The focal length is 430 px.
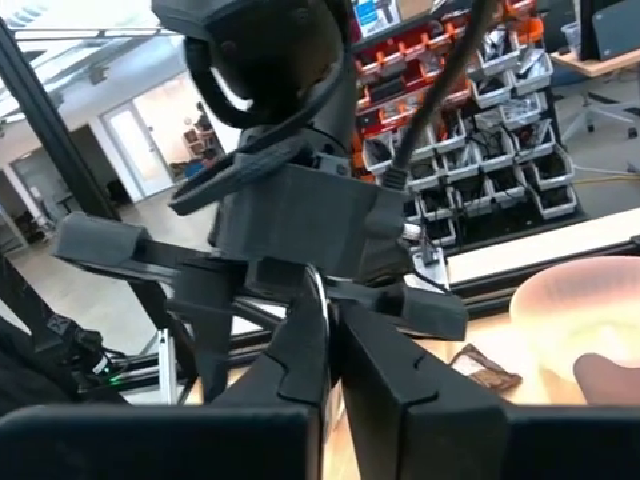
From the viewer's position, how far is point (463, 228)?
7.438 feet

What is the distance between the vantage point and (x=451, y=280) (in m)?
0.688

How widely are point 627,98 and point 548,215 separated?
5.927 ft

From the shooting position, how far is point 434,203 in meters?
2.251

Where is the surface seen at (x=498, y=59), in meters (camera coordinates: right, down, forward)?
(0.752, -0.768, 1.892)

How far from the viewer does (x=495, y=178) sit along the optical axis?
2128 mm

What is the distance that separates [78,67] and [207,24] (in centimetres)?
544.6

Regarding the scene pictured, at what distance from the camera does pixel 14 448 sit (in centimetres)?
3.4

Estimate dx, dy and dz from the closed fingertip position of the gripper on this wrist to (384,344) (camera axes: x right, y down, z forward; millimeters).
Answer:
(10, 0, -30)

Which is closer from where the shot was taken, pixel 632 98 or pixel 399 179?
pixel 399 179

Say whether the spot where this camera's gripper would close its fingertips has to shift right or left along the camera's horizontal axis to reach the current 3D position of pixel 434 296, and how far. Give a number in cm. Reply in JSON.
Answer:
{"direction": "right", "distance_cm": 4.9}

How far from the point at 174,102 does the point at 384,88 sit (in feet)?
11.604

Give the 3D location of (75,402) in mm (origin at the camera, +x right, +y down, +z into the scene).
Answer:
(-653, 433, 1092)

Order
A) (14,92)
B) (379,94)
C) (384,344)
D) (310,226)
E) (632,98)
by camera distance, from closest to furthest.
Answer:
(384,344), (310,226), (14,92), (379,94), (632,98)

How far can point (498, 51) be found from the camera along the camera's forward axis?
6.201 feet

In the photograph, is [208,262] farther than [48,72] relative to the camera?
No

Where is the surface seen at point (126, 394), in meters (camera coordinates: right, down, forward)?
(-0.368, 0.292, 0.784)

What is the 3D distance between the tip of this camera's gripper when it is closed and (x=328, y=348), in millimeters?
30

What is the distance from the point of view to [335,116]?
189 millimetres

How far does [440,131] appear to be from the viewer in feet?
6.972

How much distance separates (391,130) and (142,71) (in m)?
3.751

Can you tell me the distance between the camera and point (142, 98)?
15.601ft

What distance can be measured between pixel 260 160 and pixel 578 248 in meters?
0.644

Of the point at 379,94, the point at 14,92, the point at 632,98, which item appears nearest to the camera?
the point at 14,92

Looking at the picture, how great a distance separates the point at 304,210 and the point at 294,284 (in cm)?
2.8

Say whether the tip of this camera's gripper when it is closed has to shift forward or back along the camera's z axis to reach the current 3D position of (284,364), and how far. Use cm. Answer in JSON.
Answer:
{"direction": "back", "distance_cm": 4.0}

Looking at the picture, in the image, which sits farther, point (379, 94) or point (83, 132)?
point (83, 132)
